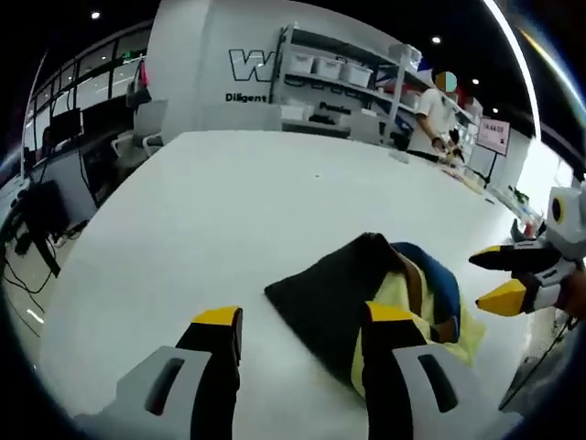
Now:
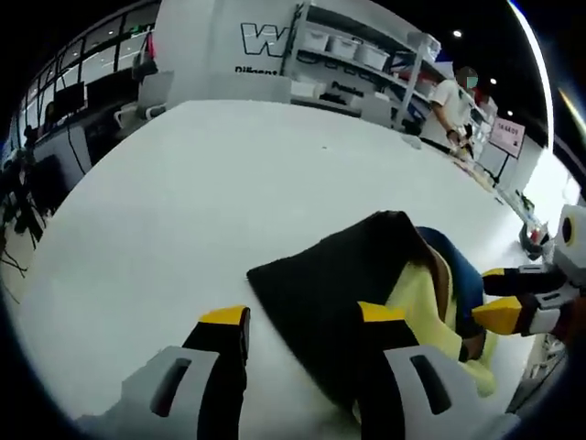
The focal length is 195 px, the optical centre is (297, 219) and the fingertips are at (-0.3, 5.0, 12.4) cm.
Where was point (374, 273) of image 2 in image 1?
[360, 285]
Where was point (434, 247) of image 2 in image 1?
[408, 257]
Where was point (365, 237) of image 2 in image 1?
[352, 257]
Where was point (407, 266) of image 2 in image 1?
[388, 274]
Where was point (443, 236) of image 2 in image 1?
[417, 247]
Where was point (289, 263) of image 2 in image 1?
[295, 281]
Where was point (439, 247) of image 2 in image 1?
[412, 257]
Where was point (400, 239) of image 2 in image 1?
[379, 256]
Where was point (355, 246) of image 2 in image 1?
[344, 264]
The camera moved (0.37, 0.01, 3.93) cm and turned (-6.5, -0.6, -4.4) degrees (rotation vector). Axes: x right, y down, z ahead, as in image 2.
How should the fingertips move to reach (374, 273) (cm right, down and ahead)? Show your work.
Match in image 1: (360, 285)
Lens distortion: too large to triangulate
Depth: about 13.9 cm
Right of the camera: about 6.0 cm
Down from the camera: about 4.2 cm
From the fingertips = (right, down, depth) - fingertips = (6.0, 4.2, 13.9) - (-0.3, 5.0, 12.4) = (6.3, -0.8, 1.5) cm
Between the fingers? no
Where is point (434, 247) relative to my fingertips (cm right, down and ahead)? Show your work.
Match in image 1: (408, 257)
Lens distortion: too large to triangulate
Depth: about 13.8 cm
Right of the camera: about 12.0 cm
Down from the camera: about 2.4 cm
From the fingertips = (right, down, depth) - fingertips = (12.0, 2.4, 13.8) - (-0.3, 5.0, 12.4) = (12.3, -2.6, 1.4) cm
Between the fingers? no
